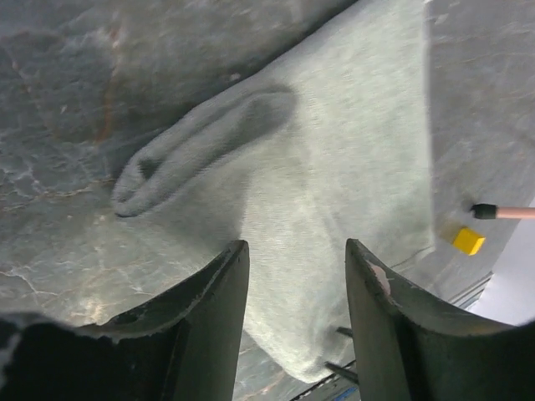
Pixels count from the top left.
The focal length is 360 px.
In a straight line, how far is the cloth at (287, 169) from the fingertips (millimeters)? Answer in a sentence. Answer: The cloth at (287, 169) is located 46 mm from the end effector's fingertips.
